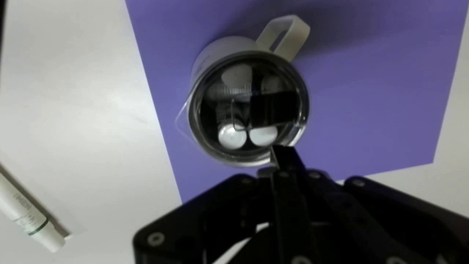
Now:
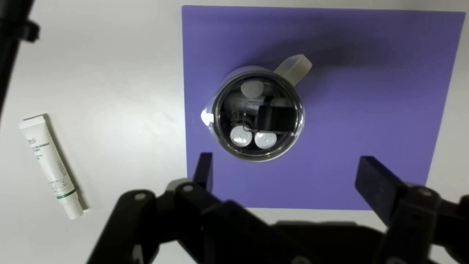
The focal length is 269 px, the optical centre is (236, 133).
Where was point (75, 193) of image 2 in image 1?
[49, 223]
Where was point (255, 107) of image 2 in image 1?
[246, 99]
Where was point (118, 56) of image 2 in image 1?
[51, 54]
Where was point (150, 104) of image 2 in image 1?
[111, 107]
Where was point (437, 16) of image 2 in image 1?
out of view
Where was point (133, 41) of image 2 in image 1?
[66, 30]
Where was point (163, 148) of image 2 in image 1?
[140, 154]
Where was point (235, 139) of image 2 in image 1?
[225, 142]
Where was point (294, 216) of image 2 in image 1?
hidden
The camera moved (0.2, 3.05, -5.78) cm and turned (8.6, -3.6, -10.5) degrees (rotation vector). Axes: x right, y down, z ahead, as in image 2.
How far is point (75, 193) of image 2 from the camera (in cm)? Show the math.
Same point in image 1: (49, 223)
Lens distortion: small
With the camera's turn undone = (49, 223) rotated by (-8.6, 3.6, 10.5) degrees = (47, 230)
Parallax in y = 230 - 193 = 37 px
Pixels from centre = 230 - 133 = 97 px
Depth = (focal length * move down - pixels from centre * move ahead) / parallax = (269 * 3.05 - 97 * (-5.78)) / 37 = (820.45 - (-560.66)) / 37 = 1381.11 / 37 = 37.3 cm
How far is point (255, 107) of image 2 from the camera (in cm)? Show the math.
Same point in image 1: (246, 99)
Lens distortion: small
With the camera's turn undone = (246, 99) rotated by (-8.6, 3.6, 10.5) degrees = (265, 143)
Parallax in y = 143 - 107 = 36 px
Pixels from centre = 143 - 133 = 10 px
Depth = (focal length * move down - pixels from centre * move ahead) / parallax = (269 * 3.05 - 10 * (-5.78)) / 36 = (820.45 - (-57.8)) / 36 = 878.25 / 36 = 24.4 cm
